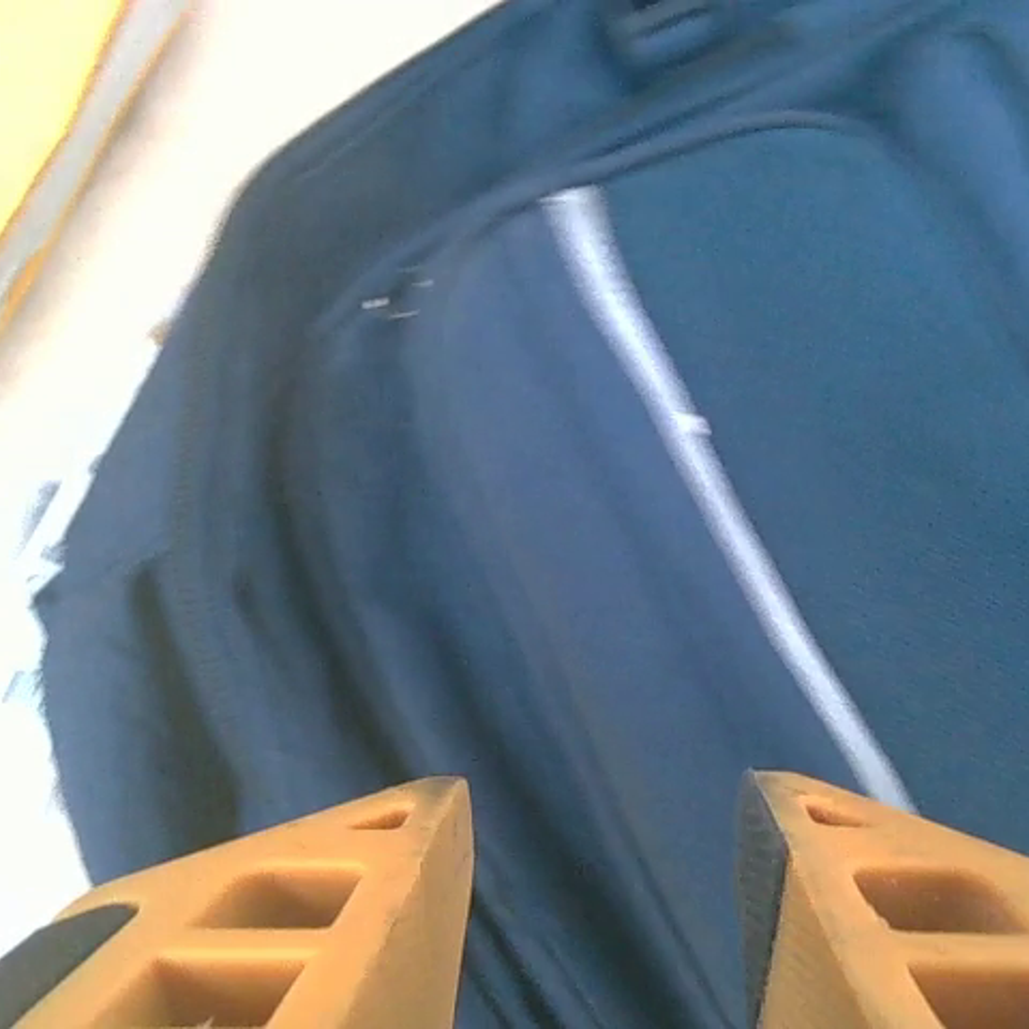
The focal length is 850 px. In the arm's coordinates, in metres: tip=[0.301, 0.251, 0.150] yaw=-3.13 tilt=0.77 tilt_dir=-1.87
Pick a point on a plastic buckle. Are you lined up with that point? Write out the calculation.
Plastic buckle: pixel (654, 33)
Spot straight below the gripper: (496, 776)
Error right in the image ≈ 0.037 m
Error up in the image ≈ 0.199 m
Image right, in the arm's axes = (cos(yaw), sin(yaw)) = (cos(-3.13), sin(-3.13)) = (-1.000, -0.012)
Image up, in the arm's axes = (-sin(yaw), cos(yaw)) = (0.012, -1.000)
Move = error right × image right + error up × image up = 0.037 × (-1.000, -0.012) + 0.199 × (0.012, -1.000) = (-0.035, -0.199) m
New position = tip + move = (0.301, 0.251) + (-0.035, -0.199) = (0.266, 0.052) m
Distance to move = √((-0.035)² + (-0.199)²) = 0.202 m
Lined up (within 0.02 m)? 0.202 ≥ 0.02, so no
